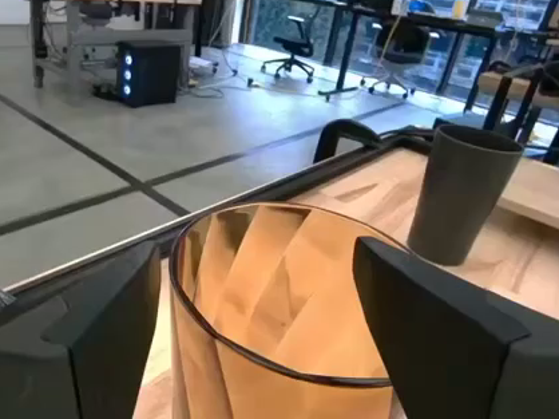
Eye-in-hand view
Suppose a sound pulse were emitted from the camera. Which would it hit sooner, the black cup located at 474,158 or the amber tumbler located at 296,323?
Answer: The amber tumbler
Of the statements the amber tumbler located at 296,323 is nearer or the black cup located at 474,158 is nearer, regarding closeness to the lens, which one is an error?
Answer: The black cup is nearer
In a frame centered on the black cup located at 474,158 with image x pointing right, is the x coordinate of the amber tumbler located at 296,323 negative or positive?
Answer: Negative
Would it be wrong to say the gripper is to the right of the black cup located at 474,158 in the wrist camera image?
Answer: Yes
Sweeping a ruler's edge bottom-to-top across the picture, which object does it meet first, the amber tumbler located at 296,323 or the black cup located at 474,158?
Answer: The amber tumbler
